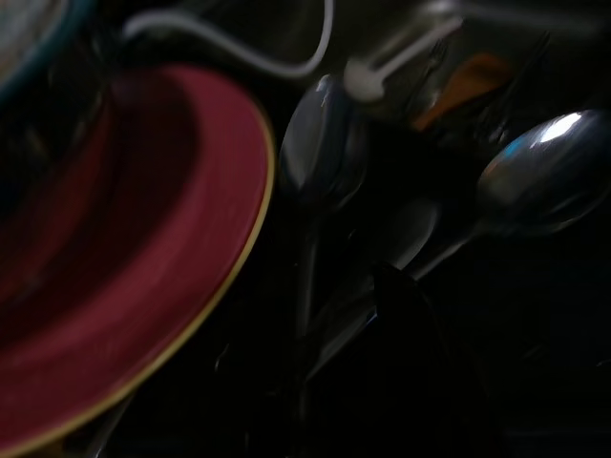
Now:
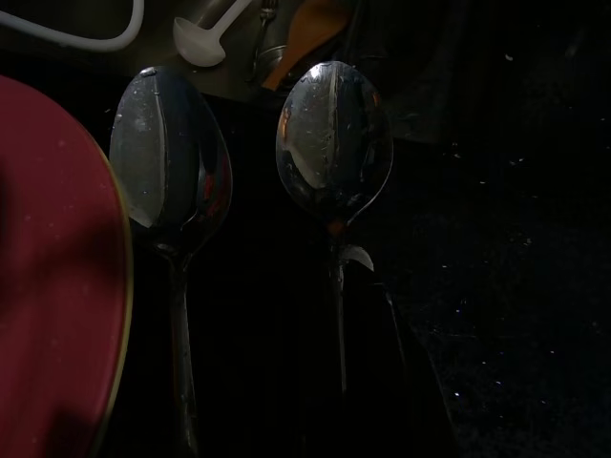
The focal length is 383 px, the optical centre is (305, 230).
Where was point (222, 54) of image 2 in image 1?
[381, 93]
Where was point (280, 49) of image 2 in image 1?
[435, 96]
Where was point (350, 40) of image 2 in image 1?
[508, 97]
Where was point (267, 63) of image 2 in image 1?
[420, 106]
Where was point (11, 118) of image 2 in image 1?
[228, 95]
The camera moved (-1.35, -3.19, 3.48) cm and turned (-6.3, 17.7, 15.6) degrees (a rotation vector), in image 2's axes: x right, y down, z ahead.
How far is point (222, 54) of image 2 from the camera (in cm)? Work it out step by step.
Same point in image 1: (381, 93)
Lens distortion: small
Corrected for the turn = (381, 93) rotated by (6.3, -17.7, -15.6) degrees = (216, 43)
Shift in y = 43 - 54 = -11 px
Pixels from centre = 43 - 230 = -187 px
Depth = (focal length × move down - pixels from centre × move ahead) / shift = (383 × (-3.19) - (-187) × 3.48) / (-11) = (-1221.77 - (-650.76)) / (-11) = -571.01 / (-11) = 51.9 cm
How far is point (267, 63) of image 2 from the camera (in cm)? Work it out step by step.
Same point in image 1: (420, 106)
Lens distortion: small
Corrected for the turn = (420, 106) rotated by (6.3, -17.7, -15.6) degrees = (259, 51)
Shift in y = 51 - 63 = -12 px
Pixels from centre = 51 - 230 = -179 px
Depth = (focal length × move down - pixels from centre × move ahead) / shift = (383 × (-3.19) - (-179) × 3.48) / (-12) = (-1221.77 - (-622.92)) / (-12) = -598.85 / (-12) = 49.9 cm
